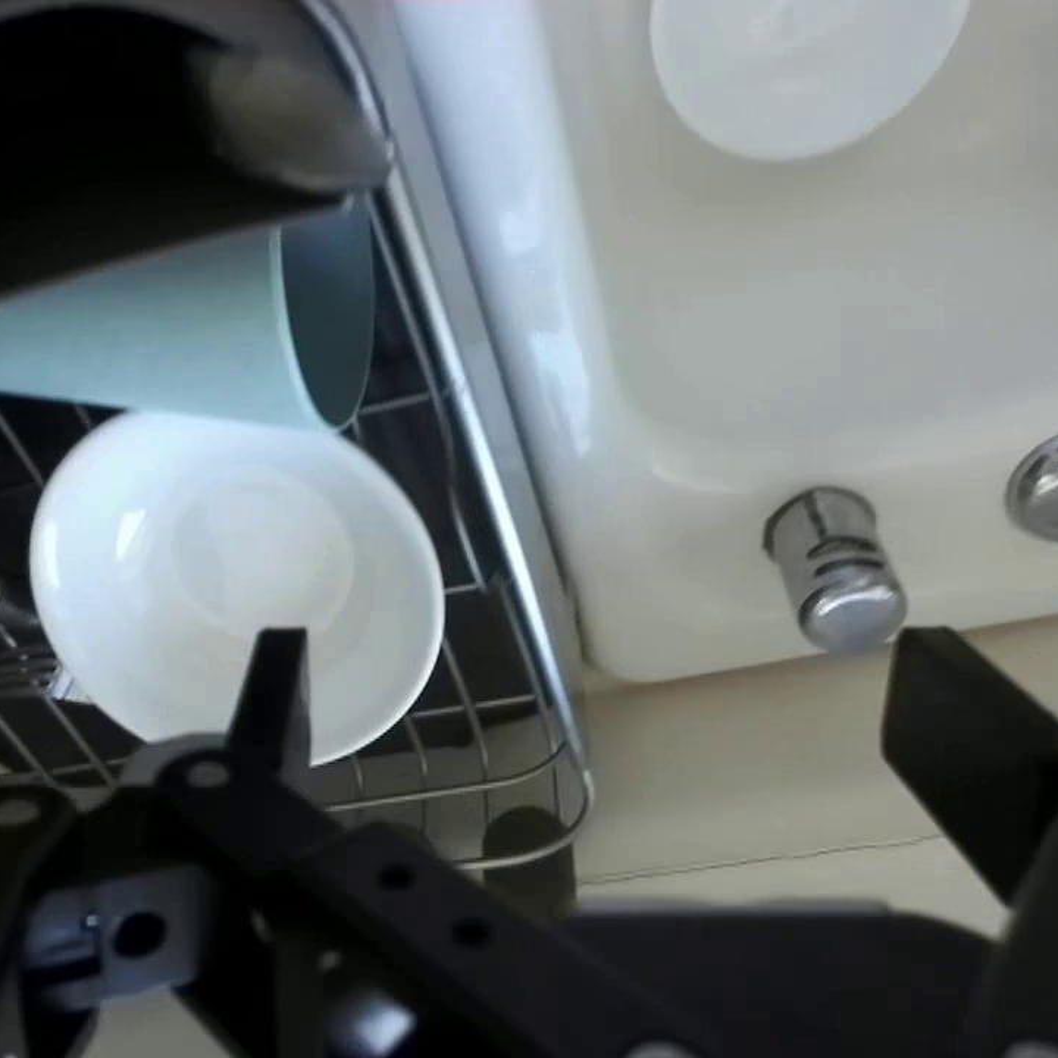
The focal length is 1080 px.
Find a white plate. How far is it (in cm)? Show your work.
Location: (227, 531)
Opposite edges: (29, 561), (443, 613)
Size in the image = sqrt((443 - 29)^2 + (613 - 561)^2) = 417 px
True size: about 13.8 cm
Distance from the camera = focal length * true size / size in the image = 1080 * 13.8 / 417 = 35.7 cm
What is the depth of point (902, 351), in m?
0.402
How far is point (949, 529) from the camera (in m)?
0.460
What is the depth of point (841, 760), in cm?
47.7
